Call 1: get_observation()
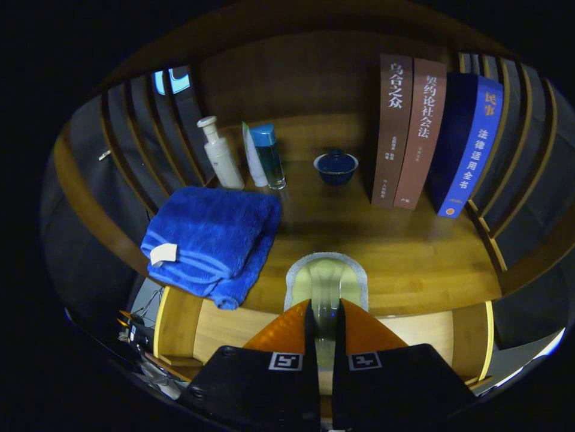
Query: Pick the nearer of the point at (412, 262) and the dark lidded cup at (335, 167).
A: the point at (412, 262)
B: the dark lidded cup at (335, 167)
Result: A: the point at (412, 262)
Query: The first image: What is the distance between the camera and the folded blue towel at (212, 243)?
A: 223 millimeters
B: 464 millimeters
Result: A: 223 millimeters
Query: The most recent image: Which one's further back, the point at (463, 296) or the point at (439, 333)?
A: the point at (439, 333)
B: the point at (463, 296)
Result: A: the point at (439, 333)
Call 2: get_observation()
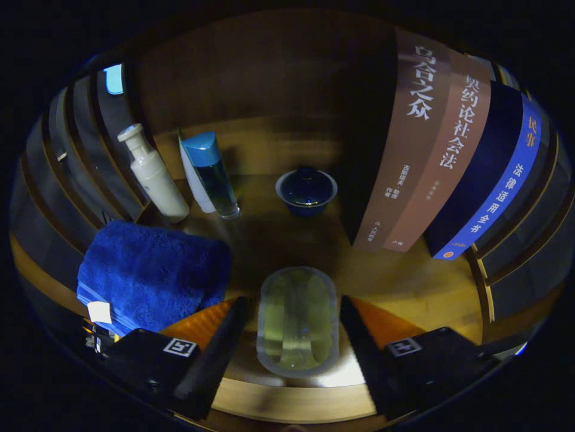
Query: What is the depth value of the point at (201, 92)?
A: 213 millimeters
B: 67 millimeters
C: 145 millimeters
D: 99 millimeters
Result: A: 213 millimeters
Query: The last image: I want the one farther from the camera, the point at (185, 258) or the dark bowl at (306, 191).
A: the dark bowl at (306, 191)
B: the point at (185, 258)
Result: A: the dark bowl at (306, 191)
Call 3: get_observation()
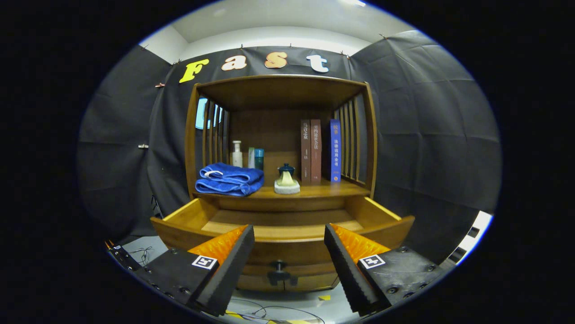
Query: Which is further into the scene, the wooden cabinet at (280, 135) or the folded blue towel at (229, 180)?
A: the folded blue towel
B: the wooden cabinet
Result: B: the wooden cabinet
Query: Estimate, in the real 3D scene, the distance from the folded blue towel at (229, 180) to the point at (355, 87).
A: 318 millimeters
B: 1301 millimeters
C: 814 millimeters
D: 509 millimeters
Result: D: 509 millimeters
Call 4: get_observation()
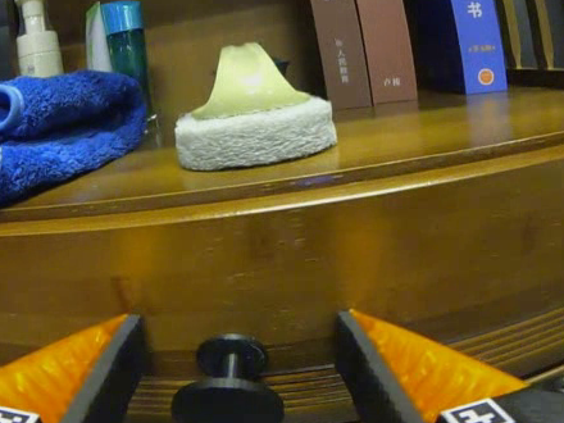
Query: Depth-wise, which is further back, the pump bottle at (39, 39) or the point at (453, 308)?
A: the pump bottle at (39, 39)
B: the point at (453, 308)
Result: A: the pump bottle at (39, 39)
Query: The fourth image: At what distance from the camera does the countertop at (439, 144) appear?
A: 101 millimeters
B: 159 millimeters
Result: B: 159 millimeters
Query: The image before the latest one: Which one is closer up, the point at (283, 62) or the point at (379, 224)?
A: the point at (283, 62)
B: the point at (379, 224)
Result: B: the point at (379, 224)
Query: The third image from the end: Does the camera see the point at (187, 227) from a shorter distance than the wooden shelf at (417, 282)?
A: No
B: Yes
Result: A: No
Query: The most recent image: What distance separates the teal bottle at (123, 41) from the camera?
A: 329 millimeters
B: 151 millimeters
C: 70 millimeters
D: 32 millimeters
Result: A: 329 millimeters
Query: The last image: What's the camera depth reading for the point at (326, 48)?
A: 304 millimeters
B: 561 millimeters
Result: A: 304 millimeters
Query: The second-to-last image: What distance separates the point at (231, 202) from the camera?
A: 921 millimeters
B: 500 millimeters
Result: B: 500 millimeters
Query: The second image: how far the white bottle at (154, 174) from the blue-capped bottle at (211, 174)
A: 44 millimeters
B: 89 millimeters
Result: B: 89 millimeters
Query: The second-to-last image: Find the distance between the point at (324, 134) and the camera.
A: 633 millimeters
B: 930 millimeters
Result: A: 633 millimeters
